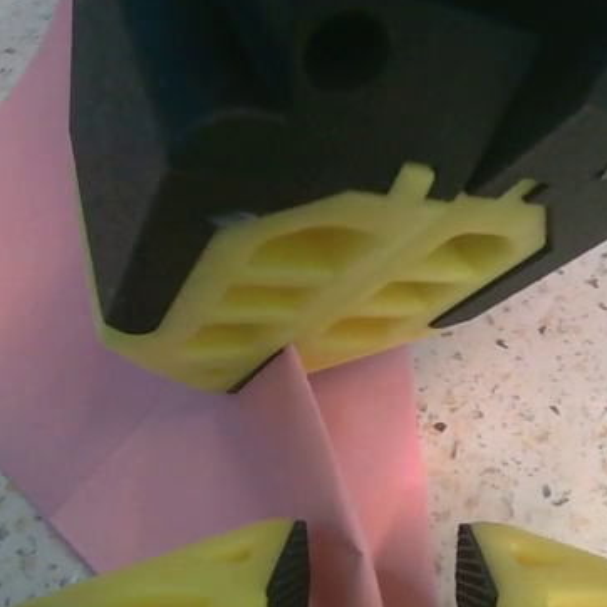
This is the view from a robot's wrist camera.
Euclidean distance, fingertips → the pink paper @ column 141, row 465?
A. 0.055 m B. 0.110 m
A
